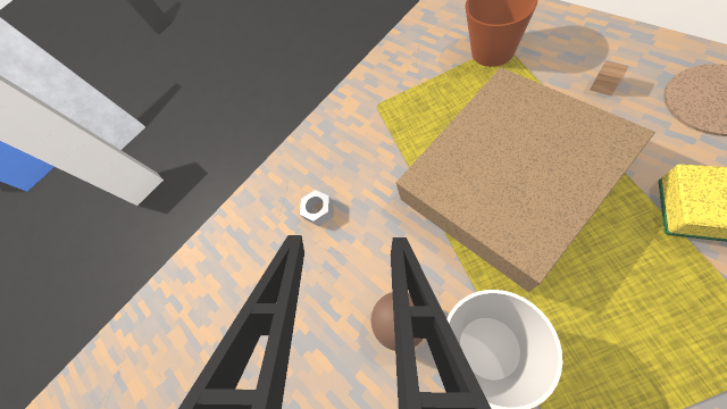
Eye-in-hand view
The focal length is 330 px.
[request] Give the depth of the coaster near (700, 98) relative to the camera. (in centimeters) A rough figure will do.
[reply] 38
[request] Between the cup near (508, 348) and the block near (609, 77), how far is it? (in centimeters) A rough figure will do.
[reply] 34
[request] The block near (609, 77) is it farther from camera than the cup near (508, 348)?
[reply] yep
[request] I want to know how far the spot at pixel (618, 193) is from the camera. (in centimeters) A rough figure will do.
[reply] 36
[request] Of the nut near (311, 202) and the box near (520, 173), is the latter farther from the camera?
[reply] nope
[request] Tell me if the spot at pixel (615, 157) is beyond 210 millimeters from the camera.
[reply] yep
